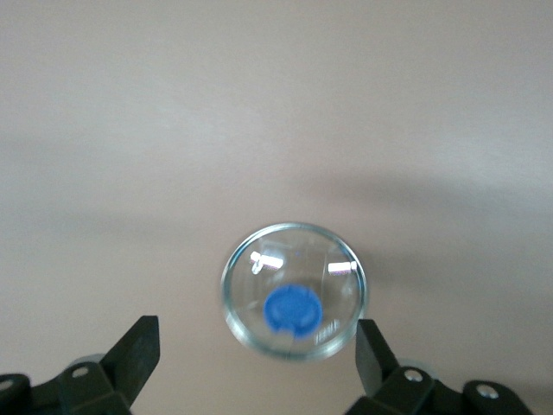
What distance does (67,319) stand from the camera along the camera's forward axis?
420 millimetres

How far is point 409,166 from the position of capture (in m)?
0.366

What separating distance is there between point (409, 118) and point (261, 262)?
0.229m

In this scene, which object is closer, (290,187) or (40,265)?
(290,187)

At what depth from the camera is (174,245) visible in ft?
1.302

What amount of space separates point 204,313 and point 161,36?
1.051 ft

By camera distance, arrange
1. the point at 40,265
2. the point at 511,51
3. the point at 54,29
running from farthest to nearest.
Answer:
1. the point at 40,265
2. the point at 54,29
3. the point at 511,51

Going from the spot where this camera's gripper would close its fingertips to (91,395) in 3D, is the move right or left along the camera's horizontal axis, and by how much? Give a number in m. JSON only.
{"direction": "left", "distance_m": 0.040}

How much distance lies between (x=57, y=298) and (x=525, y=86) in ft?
1.942

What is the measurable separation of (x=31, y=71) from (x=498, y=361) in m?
0.637

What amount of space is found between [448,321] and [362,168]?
206 mm

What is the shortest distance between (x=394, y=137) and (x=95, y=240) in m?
0.369

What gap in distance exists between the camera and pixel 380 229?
1.241 feet

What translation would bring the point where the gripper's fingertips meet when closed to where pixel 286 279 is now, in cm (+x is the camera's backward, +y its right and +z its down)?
(-22.9, 1.9, 1.8)

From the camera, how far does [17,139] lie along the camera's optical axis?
15.40 inches

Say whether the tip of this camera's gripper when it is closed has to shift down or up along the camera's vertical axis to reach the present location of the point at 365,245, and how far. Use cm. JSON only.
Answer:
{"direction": "up", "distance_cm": 2.4}

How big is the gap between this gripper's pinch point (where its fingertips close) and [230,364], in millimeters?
286

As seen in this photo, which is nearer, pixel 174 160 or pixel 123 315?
pixel 174 160

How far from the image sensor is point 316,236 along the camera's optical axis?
0.383 m

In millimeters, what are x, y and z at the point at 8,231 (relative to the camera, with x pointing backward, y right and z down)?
(-409, -334, 25)

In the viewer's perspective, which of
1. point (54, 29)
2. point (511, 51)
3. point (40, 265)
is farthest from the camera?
point (40, 265)

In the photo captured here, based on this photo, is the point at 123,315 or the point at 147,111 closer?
the point at 147,111

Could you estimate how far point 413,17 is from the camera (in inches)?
13.56

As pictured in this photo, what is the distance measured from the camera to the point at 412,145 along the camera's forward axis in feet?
1.190

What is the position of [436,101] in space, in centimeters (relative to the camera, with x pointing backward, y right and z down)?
(-35.5, 16.8, -11.7)

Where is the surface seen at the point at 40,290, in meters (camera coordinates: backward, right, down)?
(-0.417, -0.301, 0.100)

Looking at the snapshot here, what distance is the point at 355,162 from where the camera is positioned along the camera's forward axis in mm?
369
